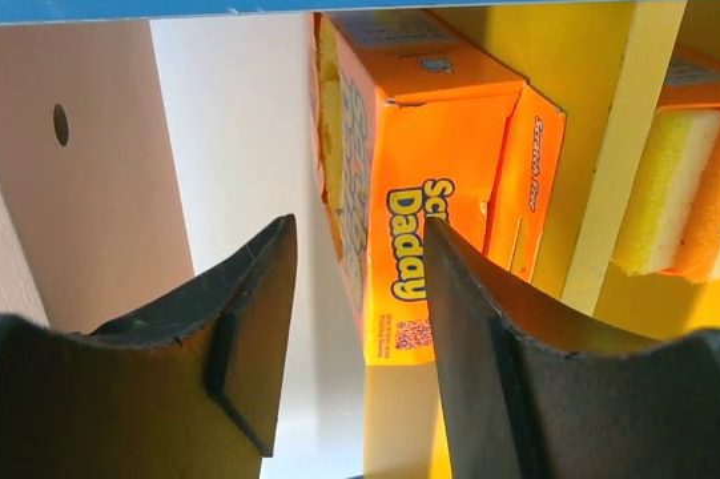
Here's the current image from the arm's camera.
Which of the two gets the larger horizontal pixel coordinate, the orange Sponge Daddy pack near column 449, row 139 or the yellow sponge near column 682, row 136?
the yellow sponge

If this photo were rotated 90 degrees counterclockwise, would the yellow sponge end up nearer the bottom or top?
top

